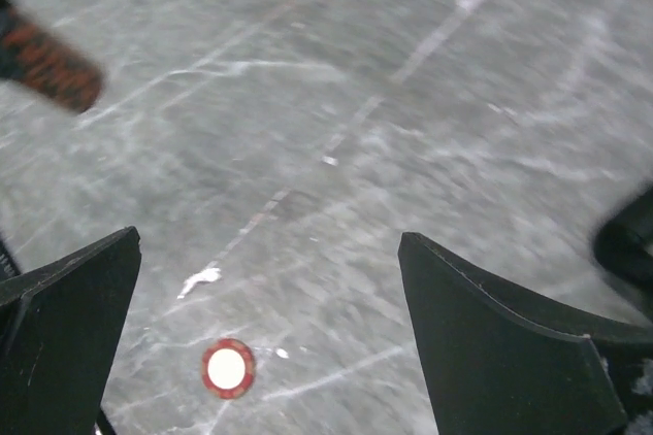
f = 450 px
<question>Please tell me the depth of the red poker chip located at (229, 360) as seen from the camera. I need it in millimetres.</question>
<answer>approx. 316 millimetres</answer>
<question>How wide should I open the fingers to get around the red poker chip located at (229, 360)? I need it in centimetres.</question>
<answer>approx. 3.9 centimetres</answer>
